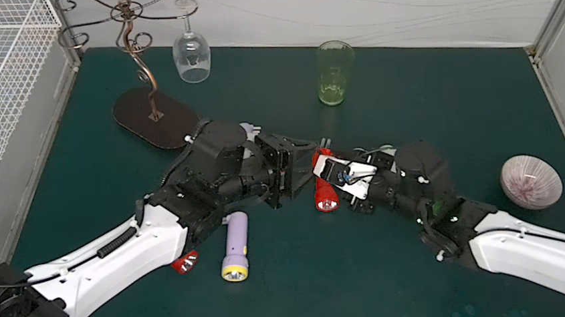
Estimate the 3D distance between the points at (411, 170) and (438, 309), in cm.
35.8
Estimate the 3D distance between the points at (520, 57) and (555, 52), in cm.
8.3
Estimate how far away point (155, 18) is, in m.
0.85
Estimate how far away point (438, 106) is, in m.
1.15
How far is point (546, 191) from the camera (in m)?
0.95
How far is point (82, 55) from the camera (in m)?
1.25
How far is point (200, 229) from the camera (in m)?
0.61
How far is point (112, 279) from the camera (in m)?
0.50
